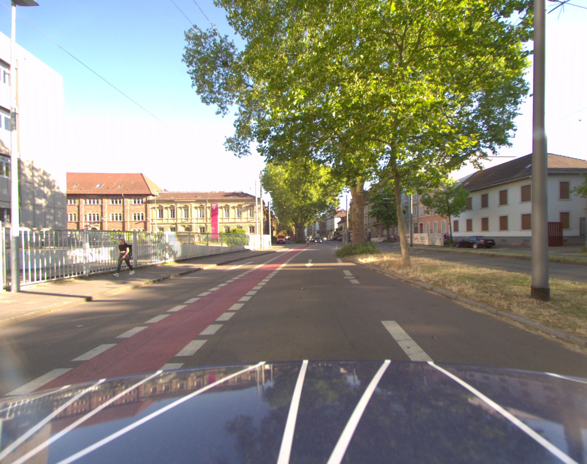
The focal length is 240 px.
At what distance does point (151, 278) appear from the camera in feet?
35.4

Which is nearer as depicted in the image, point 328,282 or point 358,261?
point 328,282

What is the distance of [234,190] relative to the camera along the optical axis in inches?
2379

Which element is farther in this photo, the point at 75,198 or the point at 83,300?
the point at 75,198

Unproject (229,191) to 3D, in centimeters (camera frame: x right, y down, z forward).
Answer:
(-1529, -985, 6031)

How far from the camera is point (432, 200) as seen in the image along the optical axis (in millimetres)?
35118

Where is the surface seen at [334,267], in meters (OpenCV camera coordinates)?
(2.20, 1.88, 12.53)

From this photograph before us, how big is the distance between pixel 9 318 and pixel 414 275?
1097 centimetres

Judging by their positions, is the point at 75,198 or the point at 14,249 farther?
the point at 75,198

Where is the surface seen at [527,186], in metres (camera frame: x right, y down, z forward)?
(26.67, -5.11, 26.31)

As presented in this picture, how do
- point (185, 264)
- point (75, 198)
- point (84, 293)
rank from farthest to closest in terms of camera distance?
point (75, 198)
point (185, 264)
point (84, 293)

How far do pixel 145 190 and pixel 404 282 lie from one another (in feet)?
200

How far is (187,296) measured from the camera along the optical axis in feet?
24.7

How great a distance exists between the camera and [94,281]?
1010 cm

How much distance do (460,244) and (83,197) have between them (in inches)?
2801

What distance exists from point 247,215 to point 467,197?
136ft

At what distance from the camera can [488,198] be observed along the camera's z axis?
104ft

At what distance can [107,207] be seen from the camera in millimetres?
55055

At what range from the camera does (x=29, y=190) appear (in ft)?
91.1

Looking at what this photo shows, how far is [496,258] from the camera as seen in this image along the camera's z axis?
1555cm

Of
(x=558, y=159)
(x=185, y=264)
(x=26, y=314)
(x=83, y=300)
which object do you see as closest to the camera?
(x=26, y=314)

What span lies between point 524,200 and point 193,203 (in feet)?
186

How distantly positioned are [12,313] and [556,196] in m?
39.9
